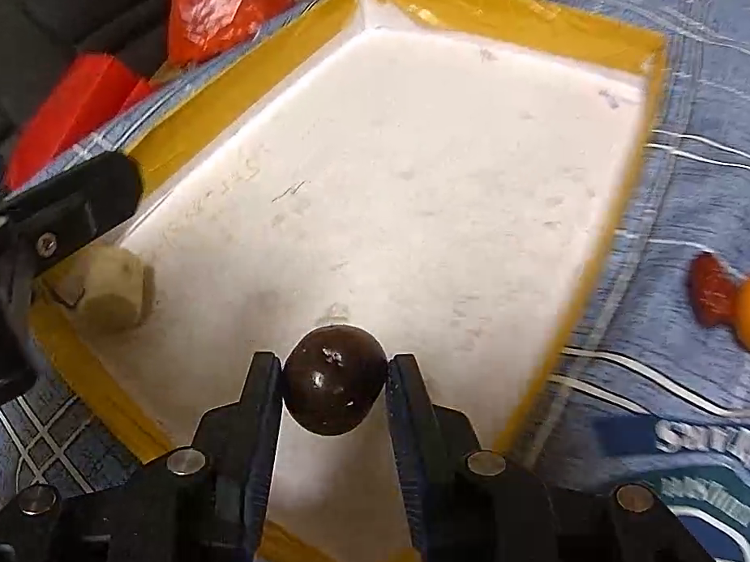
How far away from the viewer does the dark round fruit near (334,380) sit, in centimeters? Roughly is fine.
11 cm
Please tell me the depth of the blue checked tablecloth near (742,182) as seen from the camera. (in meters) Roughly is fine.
0.19 m
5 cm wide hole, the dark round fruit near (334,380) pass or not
Yes
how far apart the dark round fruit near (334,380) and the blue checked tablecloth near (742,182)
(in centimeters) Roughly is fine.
24 cm
